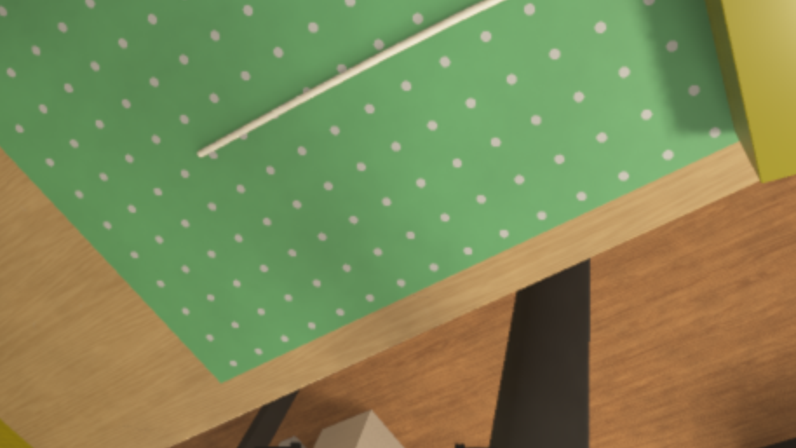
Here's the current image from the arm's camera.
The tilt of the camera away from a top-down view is 32°.
